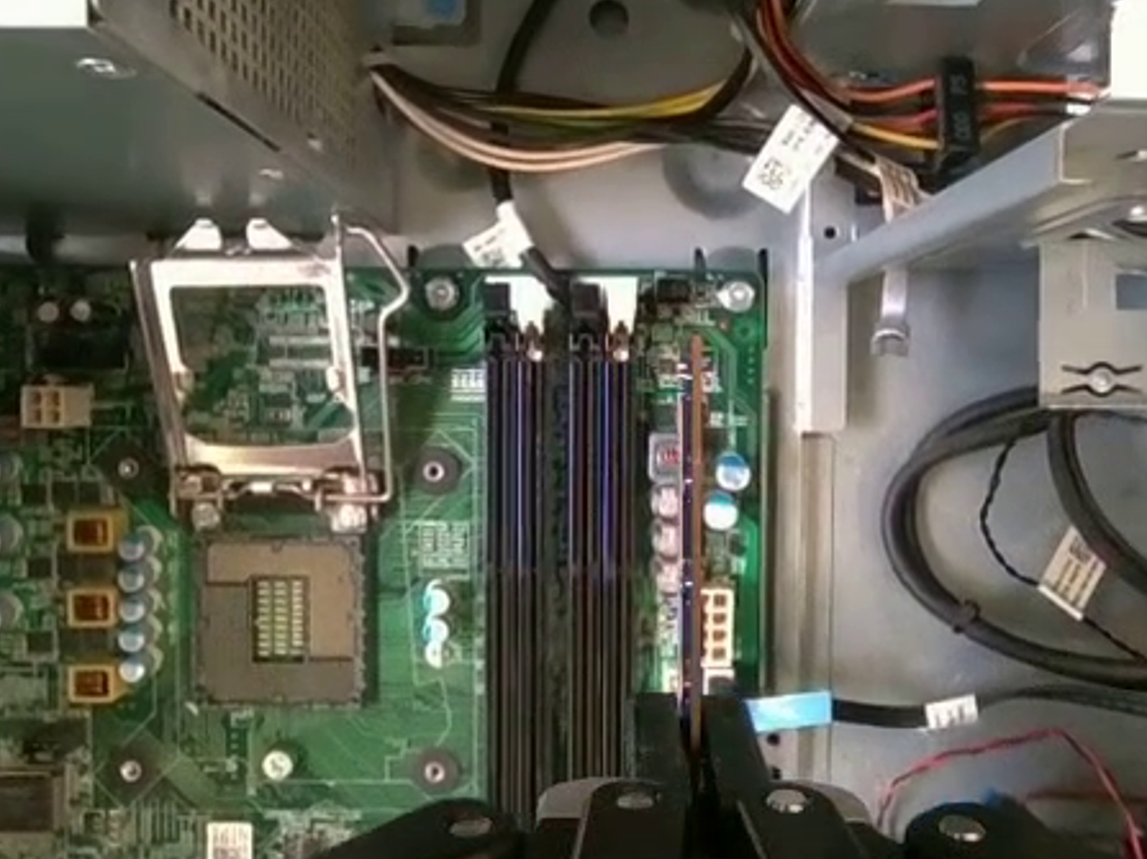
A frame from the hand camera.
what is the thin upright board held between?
the black gripper's jaws

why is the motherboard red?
it's not red, it's green

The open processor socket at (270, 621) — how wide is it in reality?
3.9 centimeters.

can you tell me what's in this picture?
a black gripper holds a thin upright board over a green motherboard inside an open computer case, with cables running around it.

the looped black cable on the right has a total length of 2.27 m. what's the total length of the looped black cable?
the looped black cable is 2.27 m long in total.

